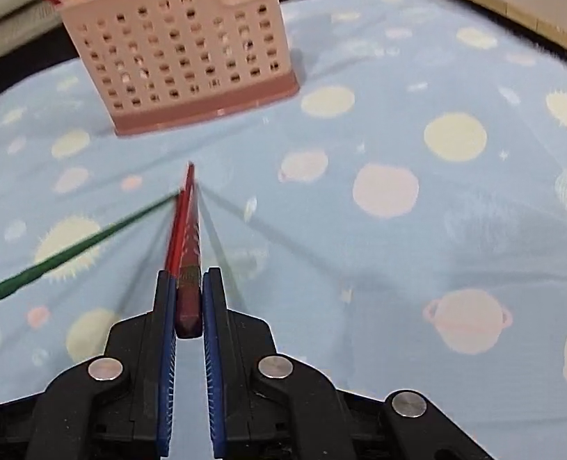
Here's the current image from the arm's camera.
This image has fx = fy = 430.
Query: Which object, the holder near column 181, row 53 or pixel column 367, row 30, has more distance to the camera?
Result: pixel column 367, row 30
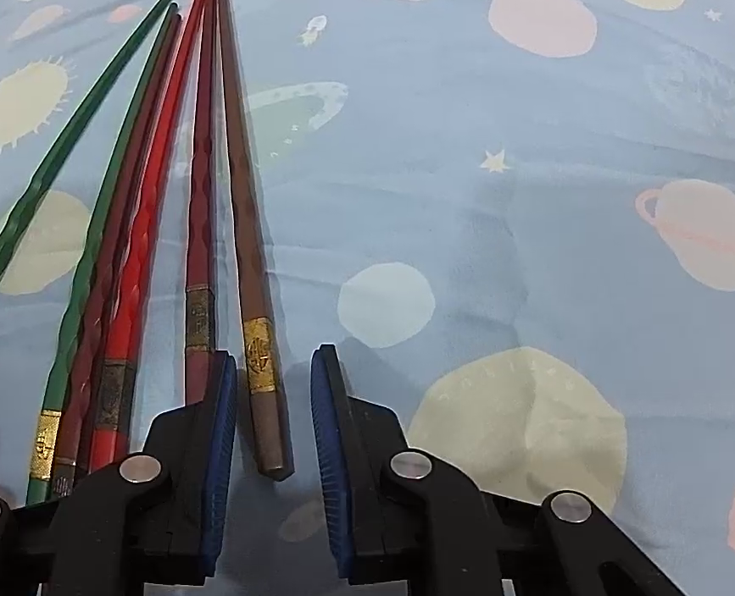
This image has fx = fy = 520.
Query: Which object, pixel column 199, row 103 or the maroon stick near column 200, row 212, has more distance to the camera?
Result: pixel column 199, row 103
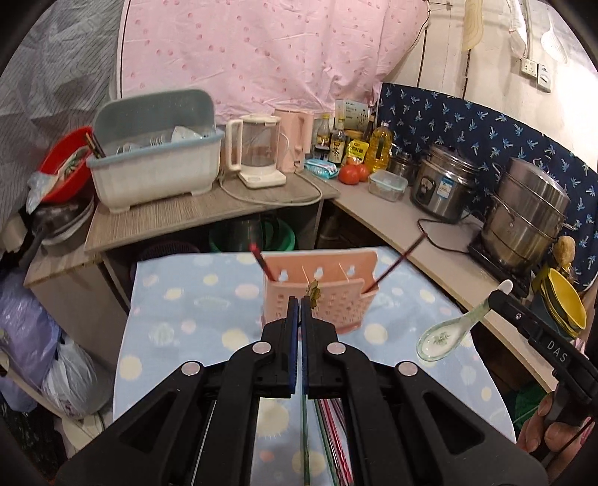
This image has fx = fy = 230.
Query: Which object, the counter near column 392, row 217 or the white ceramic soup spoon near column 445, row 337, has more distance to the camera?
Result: counter
